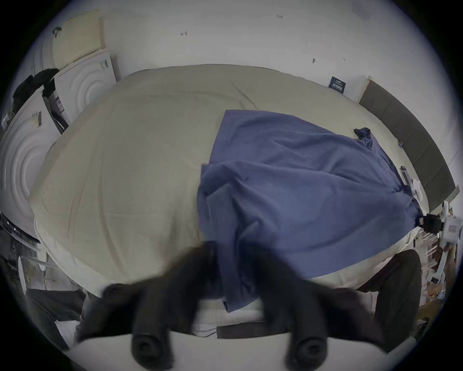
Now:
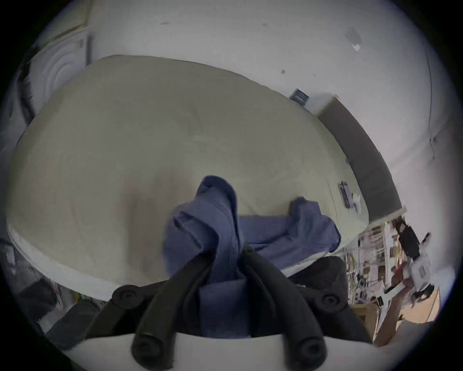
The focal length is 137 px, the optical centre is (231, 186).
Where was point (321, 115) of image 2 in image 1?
[361, 100]
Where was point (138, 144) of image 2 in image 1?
[191, 124]
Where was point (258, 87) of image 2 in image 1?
[297, 78]
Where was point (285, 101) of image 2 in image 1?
[326, 89]
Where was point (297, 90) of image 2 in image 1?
[333, 78]
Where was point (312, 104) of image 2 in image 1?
[351, 90]
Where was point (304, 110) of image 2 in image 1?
[346, 97]
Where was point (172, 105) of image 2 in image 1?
[221, 92]
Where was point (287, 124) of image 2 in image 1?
[338, 108]
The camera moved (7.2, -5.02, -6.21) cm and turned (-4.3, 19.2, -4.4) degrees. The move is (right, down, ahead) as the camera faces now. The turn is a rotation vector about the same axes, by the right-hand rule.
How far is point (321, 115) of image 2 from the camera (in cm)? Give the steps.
Match in image 1: (361, 100)
Lens distortion: too large to triangulate
Estimated depth ~ 105.4 cm
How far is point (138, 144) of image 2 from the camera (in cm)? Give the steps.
Match in image 1: (191, 124)
Lens distortion: too large to triangulate
Estimated depth ~ 25.8 cm
